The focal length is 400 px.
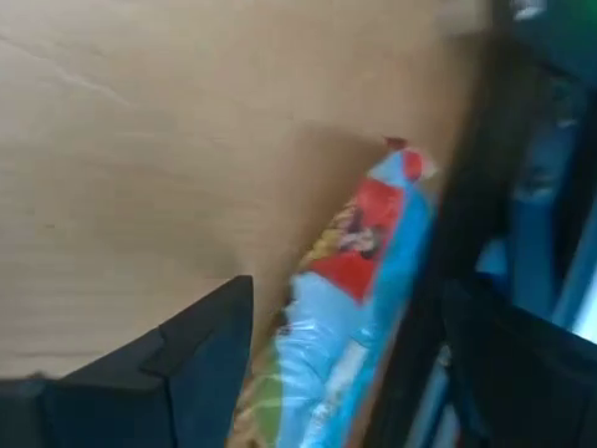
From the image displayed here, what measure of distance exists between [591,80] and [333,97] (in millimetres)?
73

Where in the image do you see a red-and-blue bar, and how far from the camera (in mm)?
(357, 293), 107 mm

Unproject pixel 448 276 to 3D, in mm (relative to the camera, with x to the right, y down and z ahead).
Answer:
(45, 16, 119)

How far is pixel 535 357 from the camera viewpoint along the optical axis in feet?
0.20

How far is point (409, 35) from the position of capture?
0.10 metres

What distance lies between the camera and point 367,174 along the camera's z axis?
0.11 meters

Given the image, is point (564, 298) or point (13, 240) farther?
point (564, 298)

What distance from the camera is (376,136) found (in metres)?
0.11

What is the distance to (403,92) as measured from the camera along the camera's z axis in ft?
0.35

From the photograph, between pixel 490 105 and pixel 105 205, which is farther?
pixel 490 105

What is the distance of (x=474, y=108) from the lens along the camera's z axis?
120 millimetres

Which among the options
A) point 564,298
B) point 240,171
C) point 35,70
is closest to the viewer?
point 35,70

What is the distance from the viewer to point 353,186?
0.365 ft

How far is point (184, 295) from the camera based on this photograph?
0.10 metres

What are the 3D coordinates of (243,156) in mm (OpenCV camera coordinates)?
(-13, -16, 97)

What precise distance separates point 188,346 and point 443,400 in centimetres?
8.8

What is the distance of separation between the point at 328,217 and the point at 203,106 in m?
0.04

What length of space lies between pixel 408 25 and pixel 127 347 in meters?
0.10
